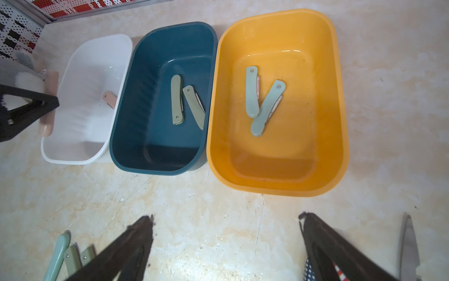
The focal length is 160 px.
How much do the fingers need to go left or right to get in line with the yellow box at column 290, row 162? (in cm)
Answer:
right 9.9 cm
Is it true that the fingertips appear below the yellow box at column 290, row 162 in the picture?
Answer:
yes
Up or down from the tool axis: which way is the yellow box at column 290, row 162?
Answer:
down
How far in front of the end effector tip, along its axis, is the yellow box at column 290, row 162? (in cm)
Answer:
14.0 cm
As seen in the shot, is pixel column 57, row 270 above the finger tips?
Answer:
no
